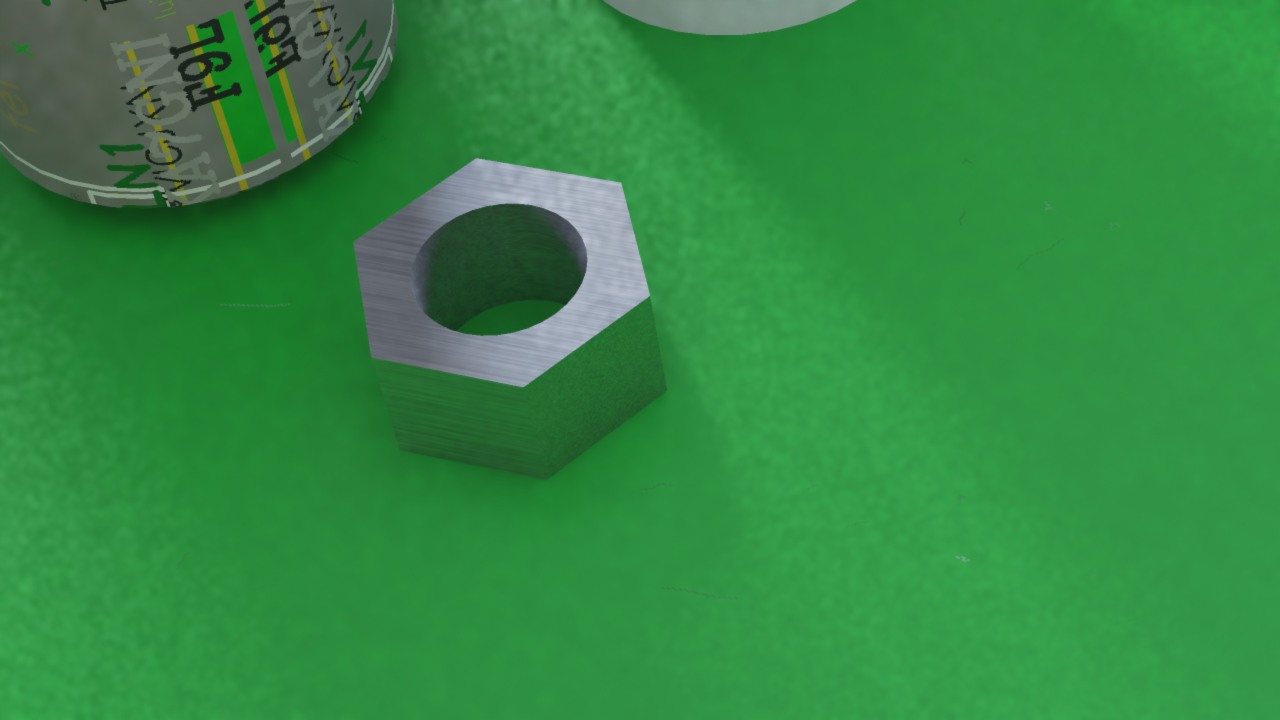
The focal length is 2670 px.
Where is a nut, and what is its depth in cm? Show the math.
Position in the image: (485, 266)
Opposite edges: (480, 159), (538, 478)
Apparent size = √((538 − 480)² + (478 − 159)²) = 324 px
Physical size ≈ 4.8 cm
Distance = focal length × physical size / apparent size = 2670 × 4.8 / 324 = 39.6 cm
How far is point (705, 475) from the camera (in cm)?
36.6
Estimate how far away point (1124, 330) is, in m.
0.373
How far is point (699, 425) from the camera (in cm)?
37.2
